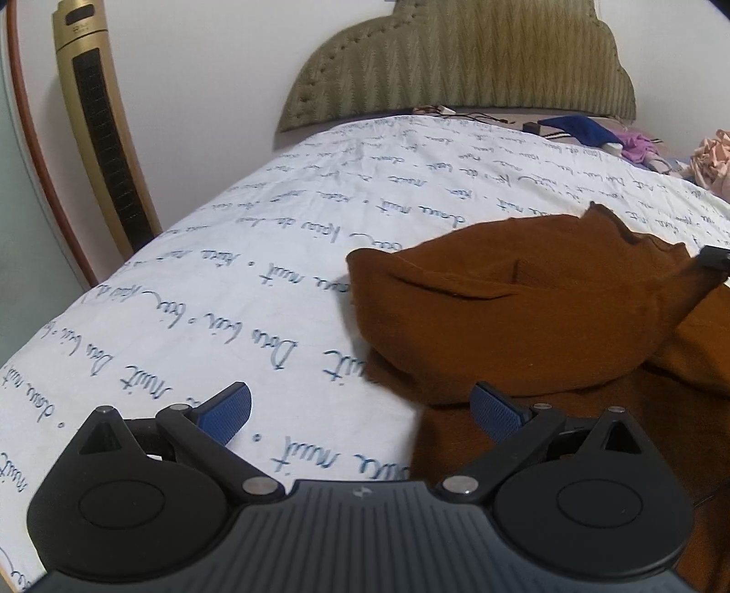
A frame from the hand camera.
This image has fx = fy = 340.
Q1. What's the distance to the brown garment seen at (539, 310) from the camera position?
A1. 0.219 m.

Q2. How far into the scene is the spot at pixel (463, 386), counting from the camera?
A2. 0.171 m.

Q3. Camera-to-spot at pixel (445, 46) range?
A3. 0.915 m.

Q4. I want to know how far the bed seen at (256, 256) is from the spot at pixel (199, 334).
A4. 0.093 m.

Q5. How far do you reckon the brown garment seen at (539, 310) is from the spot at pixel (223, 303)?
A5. 0.241 m.

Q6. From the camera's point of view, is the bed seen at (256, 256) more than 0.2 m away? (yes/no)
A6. Yes.

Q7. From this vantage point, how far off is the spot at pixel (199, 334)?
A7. 0.238 m.

